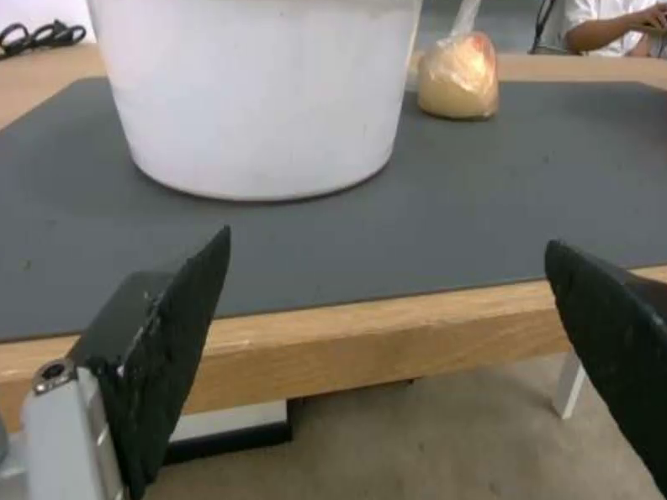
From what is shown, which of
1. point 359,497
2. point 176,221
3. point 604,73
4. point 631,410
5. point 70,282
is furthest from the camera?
point 359,497

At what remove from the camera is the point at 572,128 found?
15.80 inches

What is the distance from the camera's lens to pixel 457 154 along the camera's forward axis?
0.322 m

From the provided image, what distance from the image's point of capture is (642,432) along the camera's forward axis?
8.5 cm

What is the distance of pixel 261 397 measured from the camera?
17.5 centimetres

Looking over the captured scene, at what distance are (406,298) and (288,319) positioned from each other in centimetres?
5.4

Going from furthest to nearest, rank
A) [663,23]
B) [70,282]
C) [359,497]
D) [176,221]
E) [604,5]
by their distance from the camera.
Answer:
1. [604,5]
2. [663,23]
3. [359,497]
4. [176,221]
5. [70,282]

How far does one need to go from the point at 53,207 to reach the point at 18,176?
0.171 feet

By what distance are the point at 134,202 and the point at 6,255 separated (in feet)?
0.204

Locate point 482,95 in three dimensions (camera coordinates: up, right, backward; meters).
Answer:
(0.110, 0.141, -0.377)

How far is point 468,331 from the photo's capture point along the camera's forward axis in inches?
7.21

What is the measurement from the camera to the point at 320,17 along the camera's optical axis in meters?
0.191

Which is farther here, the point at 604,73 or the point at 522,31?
the point at 522,31

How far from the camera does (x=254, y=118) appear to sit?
0.209 meters

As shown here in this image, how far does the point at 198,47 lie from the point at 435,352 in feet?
0.500

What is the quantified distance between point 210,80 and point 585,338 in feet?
0.582

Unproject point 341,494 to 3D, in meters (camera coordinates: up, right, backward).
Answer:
(-0.444, 0.020, -0.980)

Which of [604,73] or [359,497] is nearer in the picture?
[604,73]

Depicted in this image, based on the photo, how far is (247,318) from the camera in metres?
0.173

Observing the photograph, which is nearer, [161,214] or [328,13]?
[328,13]

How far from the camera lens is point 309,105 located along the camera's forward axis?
0.213 m

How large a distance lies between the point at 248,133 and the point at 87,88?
1.020 feet

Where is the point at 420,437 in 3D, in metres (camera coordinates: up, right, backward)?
(-0.384, 0.241, -1.099)
